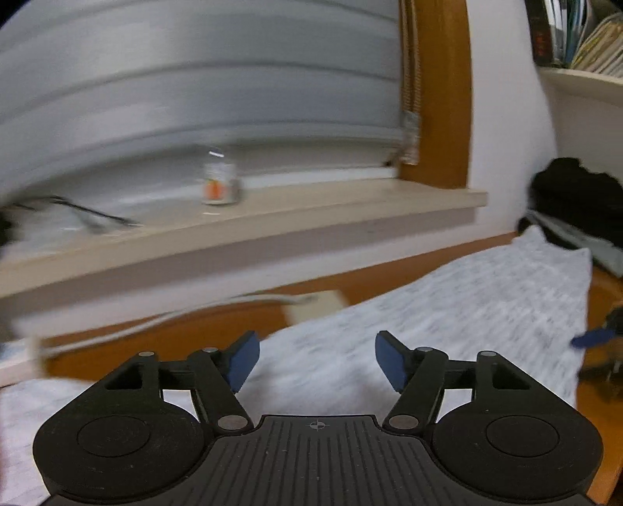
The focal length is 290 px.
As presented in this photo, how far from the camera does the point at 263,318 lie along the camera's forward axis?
311 millimetres

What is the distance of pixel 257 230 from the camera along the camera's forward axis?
0.950 feet

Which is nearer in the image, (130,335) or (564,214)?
(130,335)

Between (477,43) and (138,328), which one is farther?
(477,43)

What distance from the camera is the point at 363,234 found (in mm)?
409

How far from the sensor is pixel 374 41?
1.172 feet

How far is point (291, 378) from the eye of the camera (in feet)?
0.702

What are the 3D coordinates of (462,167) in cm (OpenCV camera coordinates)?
(24.5, -16.4, 43.1)

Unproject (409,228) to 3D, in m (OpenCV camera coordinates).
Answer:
(0.145, -0.058, 0.446)

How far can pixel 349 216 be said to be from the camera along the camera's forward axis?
33.4 centimetres

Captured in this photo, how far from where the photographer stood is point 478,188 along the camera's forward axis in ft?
1.510

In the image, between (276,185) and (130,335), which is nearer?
(130,335)

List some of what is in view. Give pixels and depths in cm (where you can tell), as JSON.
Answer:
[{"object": "small jar", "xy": [219, 183], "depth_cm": 30.5}, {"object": "window ledge", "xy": [273, 218]}, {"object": "white cable", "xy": [164, 317]}]

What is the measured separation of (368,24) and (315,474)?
518mm

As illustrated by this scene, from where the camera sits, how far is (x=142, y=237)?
9.25 inches

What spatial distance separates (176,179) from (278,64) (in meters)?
0.203

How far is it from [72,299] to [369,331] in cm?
33.5

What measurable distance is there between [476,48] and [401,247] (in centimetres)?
41.9
